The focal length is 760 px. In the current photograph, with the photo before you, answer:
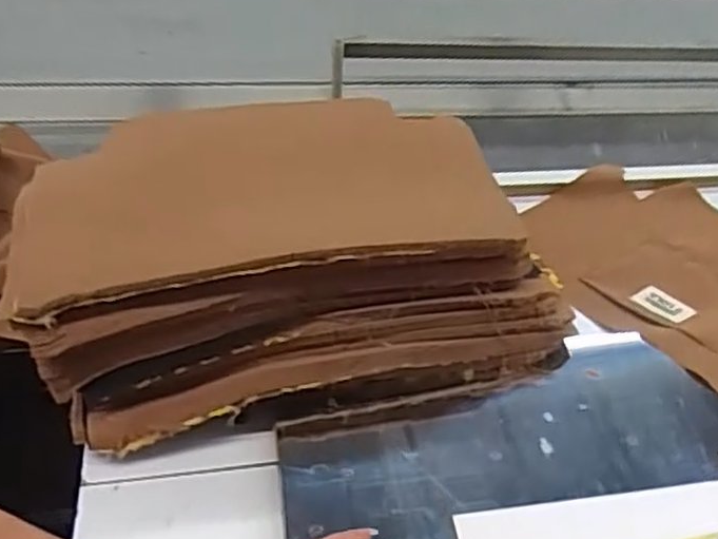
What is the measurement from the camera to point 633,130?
119.9cm

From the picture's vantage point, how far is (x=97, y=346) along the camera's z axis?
23.39 inches

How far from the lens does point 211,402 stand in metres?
0.61

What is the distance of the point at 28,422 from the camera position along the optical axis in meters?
0.81

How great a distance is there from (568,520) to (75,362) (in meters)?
0.40

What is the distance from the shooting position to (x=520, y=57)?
1145mm

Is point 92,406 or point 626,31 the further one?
point 626,31

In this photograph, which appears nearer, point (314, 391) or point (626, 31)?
point (314, 391)

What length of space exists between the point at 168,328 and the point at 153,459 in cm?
10.7

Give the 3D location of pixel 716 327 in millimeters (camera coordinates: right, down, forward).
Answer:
(358, 58, 734)

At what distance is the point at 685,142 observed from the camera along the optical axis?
1182 mm

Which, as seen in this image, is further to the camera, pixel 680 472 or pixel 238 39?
pixel 238 39

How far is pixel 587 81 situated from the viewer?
119.3cm

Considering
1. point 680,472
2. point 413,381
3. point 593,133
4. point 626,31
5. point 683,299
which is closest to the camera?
point 680,472

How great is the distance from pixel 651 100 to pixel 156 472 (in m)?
0.98

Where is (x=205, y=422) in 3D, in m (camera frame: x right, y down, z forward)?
(-0.121, 0.122, 0.610)

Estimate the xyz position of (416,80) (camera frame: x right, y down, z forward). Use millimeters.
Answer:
(90, -282, 1158)

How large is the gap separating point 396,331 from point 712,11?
47.24 inches

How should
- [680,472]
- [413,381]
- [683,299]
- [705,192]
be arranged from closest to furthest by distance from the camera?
[680,472] → [413,381] → [683,299] → [705,192]

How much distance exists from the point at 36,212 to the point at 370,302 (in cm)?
30.6

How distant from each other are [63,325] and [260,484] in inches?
7.50

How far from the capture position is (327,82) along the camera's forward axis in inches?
44.48

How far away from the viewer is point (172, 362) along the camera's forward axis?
605mm
